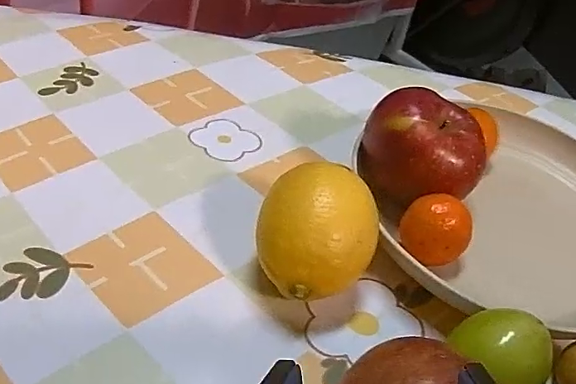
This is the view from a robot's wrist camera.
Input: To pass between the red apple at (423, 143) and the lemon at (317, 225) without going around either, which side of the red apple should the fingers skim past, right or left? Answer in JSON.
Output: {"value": "left"}
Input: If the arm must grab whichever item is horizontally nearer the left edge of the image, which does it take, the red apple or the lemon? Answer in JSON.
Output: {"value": "the lemon"}
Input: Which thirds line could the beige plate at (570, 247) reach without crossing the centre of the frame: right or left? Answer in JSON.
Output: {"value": "right"}
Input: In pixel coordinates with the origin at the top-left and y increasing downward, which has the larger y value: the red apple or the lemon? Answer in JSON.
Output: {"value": "the lemon"}
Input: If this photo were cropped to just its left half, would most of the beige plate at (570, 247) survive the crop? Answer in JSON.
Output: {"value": "no"}
